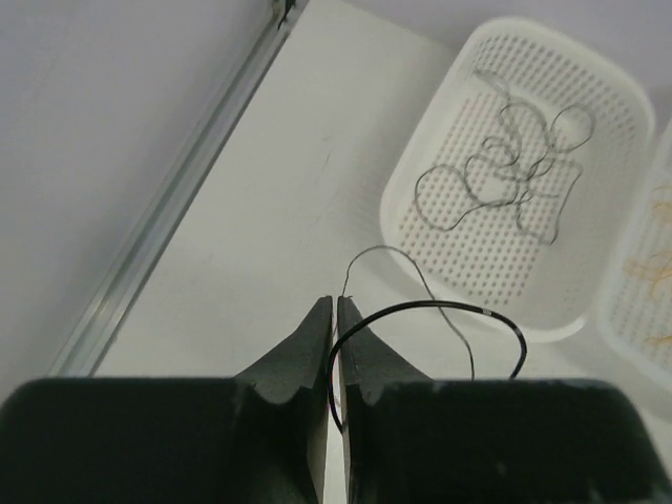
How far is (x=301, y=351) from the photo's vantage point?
9.3 centimetres

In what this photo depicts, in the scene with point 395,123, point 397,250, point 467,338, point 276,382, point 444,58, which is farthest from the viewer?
point 444,58

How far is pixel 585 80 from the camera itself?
50.0cm

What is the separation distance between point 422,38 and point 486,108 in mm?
134

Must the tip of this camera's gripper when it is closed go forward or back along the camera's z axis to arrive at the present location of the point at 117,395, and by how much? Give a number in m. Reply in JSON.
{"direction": "back", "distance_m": 0.116}

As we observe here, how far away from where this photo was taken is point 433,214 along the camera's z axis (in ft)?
1.623

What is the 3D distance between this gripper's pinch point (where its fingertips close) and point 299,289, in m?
0.312

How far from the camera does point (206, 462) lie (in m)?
0.030

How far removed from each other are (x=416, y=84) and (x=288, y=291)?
0.321 metres

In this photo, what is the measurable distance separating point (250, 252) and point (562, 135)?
429 mm

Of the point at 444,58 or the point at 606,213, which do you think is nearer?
the point at 606,213

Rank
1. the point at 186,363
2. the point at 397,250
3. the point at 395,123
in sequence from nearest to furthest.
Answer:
the point at 397,250
the point at 186,363
the point at 395,123

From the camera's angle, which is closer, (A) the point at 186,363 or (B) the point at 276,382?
(B) the point at 276,382

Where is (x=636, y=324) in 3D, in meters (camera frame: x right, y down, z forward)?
(0.360, 0.080, 0.491)

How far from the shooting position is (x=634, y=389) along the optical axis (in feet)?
1.567

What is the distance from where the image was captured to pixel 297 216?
0.479m

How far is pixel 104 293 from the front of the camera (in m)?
0.449

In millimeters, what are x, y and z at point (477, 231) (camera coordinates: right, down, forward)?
(167, -33, 496)

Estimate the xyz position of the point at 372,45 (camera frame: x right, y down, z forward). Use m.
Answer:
(0.045, -0.286, 0.550)

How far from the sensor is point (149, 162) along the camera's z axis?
460mm

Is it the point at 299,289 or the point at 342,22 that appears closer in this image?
the point at 299,289

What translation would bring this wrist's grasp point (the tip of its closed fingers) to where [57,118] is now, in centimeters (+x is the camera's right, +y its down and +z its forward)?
(-21.3, -12.4, 16.2)

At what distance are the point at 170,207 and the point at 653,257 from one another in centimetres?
59.7

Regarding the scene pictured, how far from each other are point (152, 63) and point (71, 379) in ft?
1.431

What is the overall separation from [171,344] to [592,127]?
574mm

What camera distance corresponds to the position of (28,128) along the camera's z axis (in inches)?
11.45

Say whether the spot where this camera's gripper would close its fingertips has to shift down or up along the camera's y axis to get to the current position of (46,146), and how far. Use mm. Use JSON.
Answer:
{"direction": "up", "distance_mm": 103}
